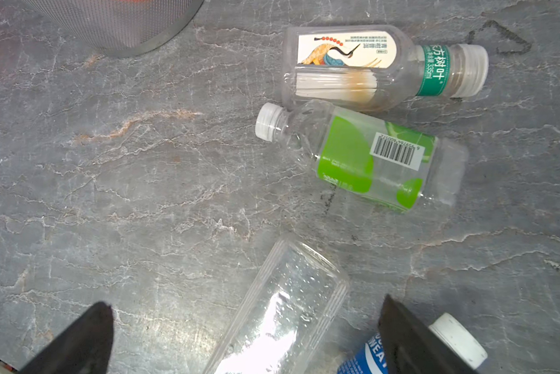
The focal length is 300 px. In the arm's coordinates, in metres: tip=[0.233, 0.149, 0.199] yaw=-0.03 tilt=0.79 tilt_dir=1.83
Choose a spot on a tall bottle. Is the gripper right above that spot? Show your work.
Tall bottle: pixel (401, 166)
Where the gripper would land: (298, 269)
Error right in the image: about 0.082 m
Error up in the image: about 0.069 m
Image right, in the arm's axes = (cos(yaw), sin(yaw)) = (cos(-0.03), sin(-0.03)) = (1.000, -0.030)
Image up, in the arm's axes = (-sin(yaw), cos(yaw)) = (0.030, 1.000)
Move = error right * image right + error up * image up = 0.082 * (1.000, -0.030) + 0.069 * (0.030, 1.000) = (0.084, 0.067) m
Goal = tip + move = (0.233, 0.149) + (0.084, 0.067) = (0.317, 0.216) m
Length of the move = sqrt(0.084^2 + 0.067^2) = 0.107 m
Lined up (within 0.02 m)? 0.107 >= 0.02, so no
